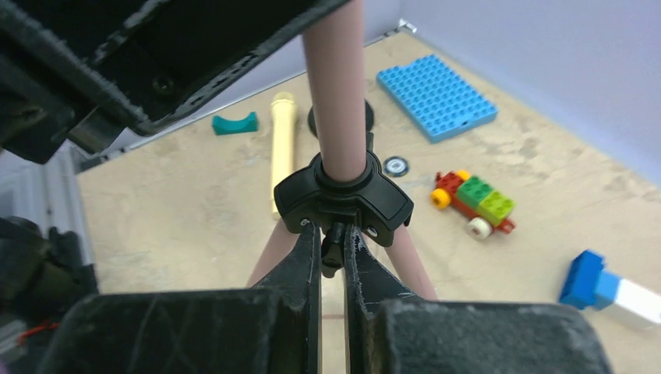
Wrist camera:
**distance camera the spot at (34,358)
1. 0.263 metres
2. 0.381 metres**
2

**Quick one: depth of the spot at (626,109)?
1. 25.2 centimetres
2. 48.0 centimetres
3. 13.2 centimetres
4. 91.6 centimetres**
2

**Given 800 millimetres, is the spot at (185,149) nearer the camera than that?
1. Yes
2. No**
1

